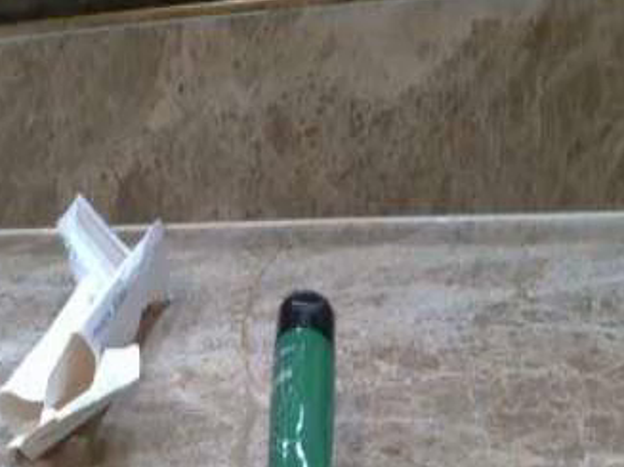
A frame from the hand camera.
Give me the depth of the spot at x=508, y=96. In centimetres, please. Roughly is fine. Its depth is about 46 cm.
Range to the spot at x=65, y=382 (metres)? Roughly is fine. Estimated at 0.26 m.
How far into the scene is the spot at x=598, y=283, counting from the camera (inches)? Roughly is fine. About 15 in from the camera.
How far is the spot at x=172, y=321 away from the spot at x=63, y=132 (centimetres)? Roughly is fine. Close to 22 cm.
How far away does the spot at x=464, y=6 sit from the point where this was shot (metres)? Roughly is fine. I'd estimate 0.45 m.
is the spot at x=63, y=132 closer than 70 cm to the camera yes
